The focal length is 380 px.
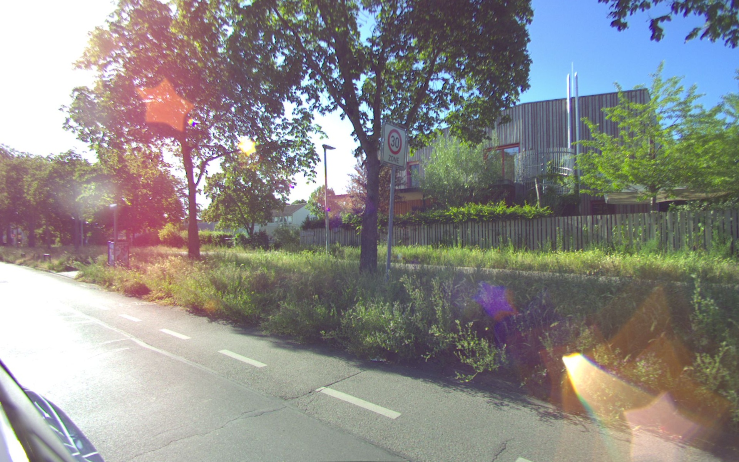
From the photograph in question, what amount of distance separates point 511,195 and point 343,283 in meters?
18.0

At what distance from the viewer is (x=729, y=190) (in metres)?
12.2

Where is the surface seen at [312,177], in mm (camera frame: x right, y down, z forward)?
(-2262, -2248, 17018)

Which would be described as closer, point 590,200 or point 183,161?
point 183,161

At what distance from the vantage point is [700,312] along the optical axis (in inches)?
162

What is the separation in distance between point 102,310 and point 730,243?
16939mm

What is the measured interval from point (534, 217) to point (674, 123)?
560 cm

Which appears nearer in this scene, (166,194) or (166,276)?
(166,276)

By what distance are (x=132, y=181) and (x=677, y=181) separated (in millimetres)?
23844

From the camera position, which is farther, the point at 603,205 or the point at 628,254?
the point at 603,205

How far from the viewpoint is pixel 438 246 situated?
1794 cm

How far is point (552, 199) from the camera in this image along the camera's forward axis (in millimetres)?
18199

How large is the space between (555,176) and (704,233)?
7132mm

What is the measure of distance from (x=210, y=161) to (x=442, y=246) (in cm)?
1012

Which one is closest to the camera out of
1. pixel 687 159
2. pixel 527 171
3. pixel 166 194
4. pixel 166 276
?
pixel 166 276

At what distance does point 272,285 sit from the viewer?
29.8ft

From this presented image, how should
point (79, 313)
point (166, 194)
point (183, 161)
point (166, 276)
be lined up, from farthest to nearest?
1. point (166, 194)
2. point (183, 161)
3. point (166, 276)
4. point (79, 313)

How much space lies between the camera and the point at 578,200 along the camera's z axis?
1863 cm

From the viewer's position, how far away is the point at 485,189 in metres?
18.7

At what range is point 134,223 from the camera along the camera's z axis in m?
47.8

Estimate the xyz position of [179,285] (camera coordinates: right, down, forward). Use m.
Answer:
(-4.54, 1.34, 9.44)

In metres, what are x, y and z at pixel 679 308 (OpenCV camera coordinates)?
(3.30, 0.80, 4.01)

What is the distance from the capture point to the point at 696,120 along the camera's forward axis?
13.5 metres
